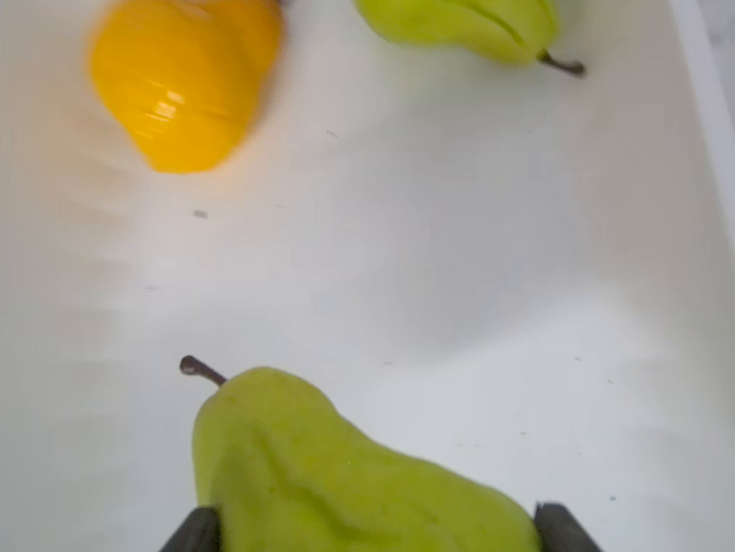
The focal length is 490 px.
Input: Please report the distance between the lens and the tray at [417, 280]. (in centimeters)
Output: 20.3 cm.
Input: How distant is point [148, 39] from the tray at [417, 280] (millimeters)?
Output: 134 mm.
